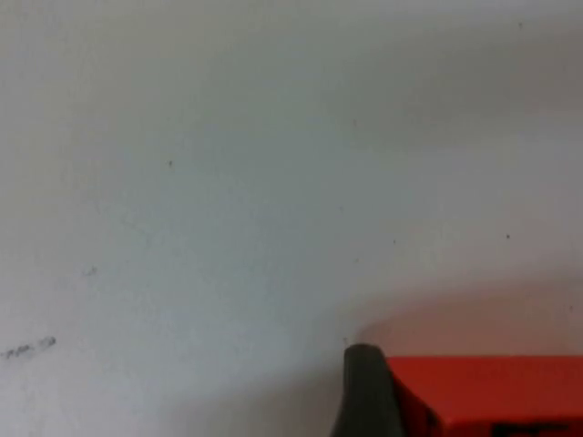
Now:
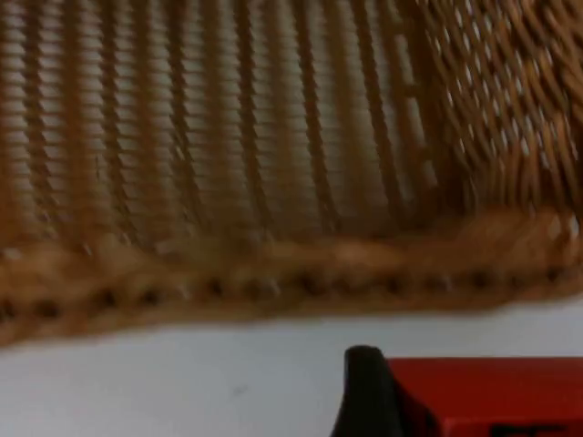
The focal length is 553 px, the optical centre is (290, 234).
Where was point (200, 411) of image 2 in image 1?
out of view
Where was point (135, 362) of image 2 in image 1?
out of view
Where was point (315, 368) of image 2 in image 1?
[298, 275]
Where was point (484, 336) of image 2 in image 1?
out of view
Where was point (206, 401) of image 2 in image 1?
out of view
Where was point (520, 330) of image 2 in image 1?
out of view
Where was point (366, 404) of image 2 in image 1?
on the gripper
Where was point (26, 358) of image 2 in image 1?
out of view
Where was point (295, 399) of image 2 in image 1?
[235, 375]
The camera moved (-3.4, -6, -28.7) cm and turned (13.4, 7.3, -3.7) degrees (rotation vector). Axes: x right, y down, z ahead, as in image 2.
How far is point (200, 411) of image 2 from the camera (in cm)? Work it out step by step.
Same point in image 1: out of view, so can't triangulate
Estimated depth: about 38.0 cm
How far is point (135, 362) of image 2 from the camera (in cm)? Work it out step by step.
Same point in image 1: out of view, so can't triangulate
Estimated depth: about 37.8 cm
